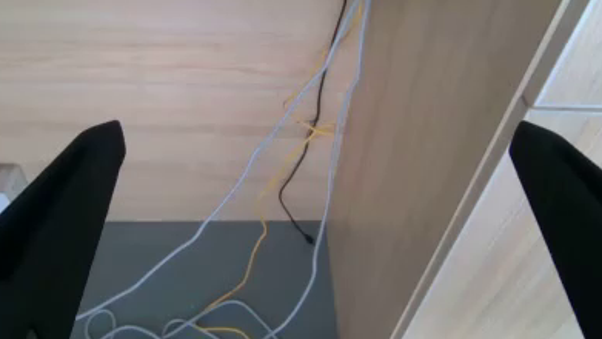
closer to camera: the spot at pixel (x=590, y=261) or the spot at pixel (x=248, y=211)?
The spot at pixel (x=590, y=261)
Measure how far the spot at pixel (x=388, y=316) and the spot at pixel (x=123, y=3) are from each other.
636 millimetres
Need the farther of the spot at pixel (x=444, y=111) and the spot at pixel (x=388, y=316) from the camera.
The spot at pixel (x=388, y=316)
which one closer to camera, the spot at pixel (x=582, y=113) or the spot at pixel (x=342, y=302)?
The spot at pixel (x=582, y=113)
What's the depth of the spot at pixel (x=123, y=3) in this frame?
831 millimetres
